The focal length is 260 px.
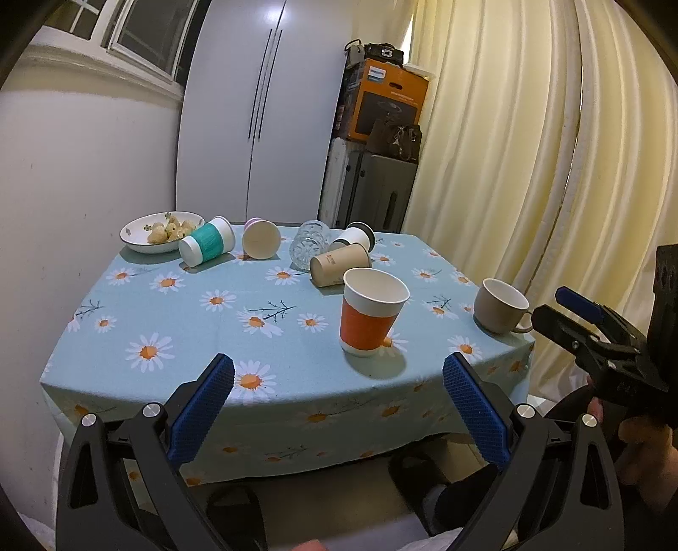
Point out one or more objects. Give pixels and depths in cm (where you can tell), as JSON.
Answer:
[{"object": "pink cup", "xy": [262, 238], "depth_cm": 47.4}, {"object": "black lid", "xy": [368, 232], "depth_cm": 54.6}, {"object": "teal-sleeved cup", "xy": [207, 247], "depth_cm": 41.1}, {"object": "orange-sleeved paper cup", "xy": [370, 313], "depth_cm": 27.6}, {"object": "brown paper cup", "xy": [339, 265]}, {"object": "clear glass", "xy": [309, 245]}]

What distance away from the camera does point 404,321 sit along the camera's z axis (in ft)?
1.32

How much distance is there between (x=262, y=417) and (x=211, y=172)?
1.64 m

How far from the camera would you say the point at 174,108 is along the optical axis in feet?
3.53

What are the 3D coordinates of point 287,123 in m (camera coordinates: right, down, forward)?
(-0.334, -1.022, 1.421)

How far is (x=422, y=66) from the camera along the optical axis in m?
1.22

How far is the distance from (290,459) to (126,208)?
1121mm

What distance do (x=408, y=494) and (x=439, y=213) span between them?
1.27 m

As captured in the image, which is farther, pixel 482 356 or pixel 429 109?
pixel 429 109

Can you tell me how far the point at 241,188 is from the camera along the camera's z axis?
155.8cm

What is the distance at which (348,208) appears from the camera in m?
1.48

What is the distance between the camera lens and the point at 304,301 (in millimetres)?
398

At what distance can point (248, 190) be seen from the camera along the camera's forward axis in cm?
158.4

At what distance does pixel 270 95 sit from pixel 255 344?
63.95 inches

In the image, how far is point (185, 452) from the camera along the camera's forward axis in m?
0.06

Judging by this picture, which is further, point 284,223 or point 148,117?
point 284,223

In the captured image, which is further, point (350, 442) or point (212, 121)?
point (212, 121)

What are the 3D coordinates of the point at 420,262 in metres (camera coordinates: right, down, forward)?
(0.197, -0.052, 0.622)
